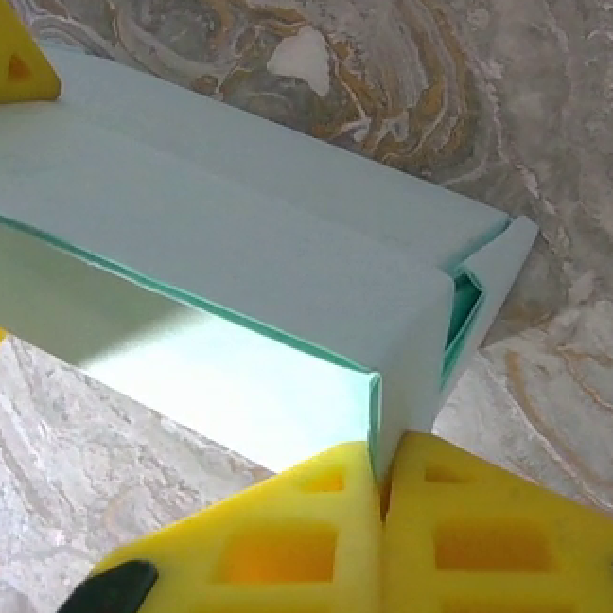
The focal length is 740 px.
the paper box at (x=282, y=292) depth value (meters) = 0.086
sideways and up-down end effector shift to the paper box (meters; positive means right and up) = -0.012, 0.025
